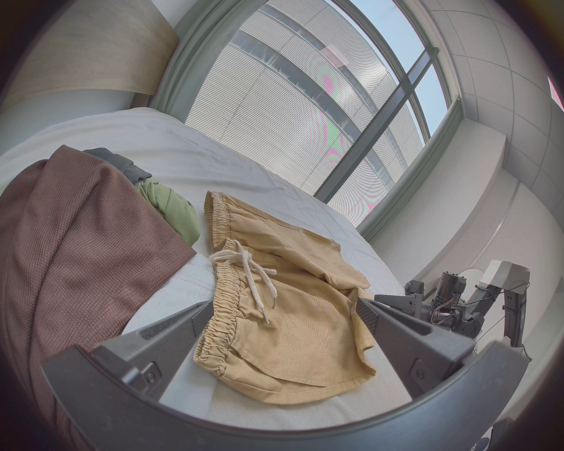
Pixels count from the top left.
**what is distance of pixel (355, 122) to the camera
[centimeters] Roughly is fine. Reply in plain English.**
Measured from the camera, pixel (355, 122) is 119 centimeters away.

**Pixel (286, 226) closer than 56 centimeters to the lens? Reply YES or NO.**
YES.

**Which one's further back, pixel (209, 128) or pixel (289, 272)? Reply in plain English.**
Comparing how far pixel (209, 128) and pixel (289, 272) are from the camera, the farther is pixel (209, 128).

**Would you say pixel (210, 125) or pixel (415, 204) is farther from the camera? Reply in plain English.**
Between pixel (210, 125) and pixel (415, 204), the object deeper in the scene is pixel (415, 204).

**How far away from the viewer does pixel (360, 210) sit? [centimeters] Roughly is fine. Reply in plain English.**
The estimated depth of pixel (360, 210) from the camera is 175 centimeters.

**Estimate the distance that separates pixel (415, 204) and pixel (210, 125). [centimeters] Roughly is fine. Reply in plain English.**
The 3D distance between pixel (415, 204) and pixel (210, 125) comes to 245 centimeters.

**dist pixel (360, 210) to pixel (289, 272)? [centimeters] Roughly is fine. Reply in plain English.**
Taking depth into account, pixel (360, 210) and pixel (289, 272) are 179 centimeters apart.

